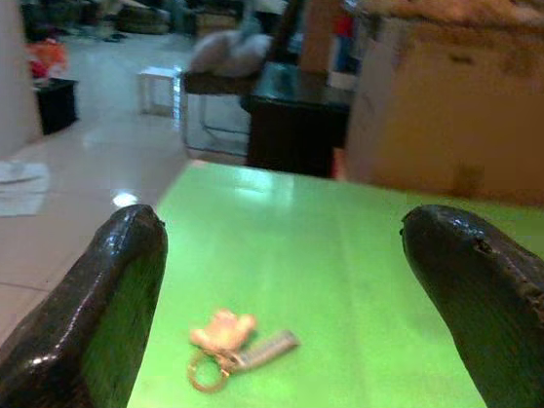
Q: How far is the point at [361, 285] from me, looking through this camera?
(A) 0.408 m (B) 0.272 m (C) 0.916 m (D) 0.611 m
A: (A)
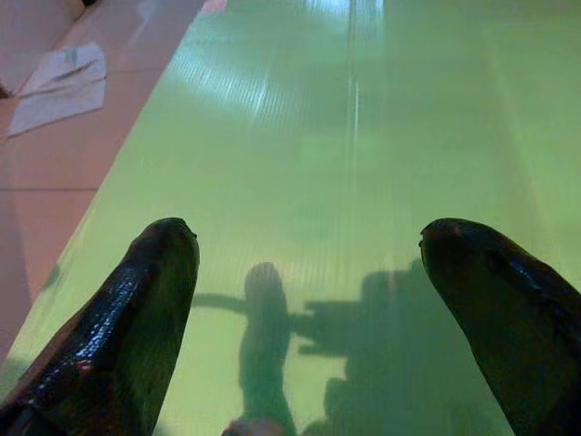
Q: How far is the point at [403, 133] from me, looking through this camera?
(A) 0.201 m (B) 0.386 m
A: (A)
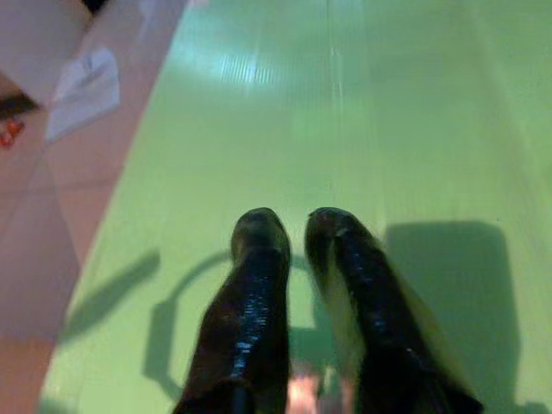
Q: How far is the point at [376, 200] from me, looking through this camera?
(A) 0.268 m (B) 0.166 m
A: (B)
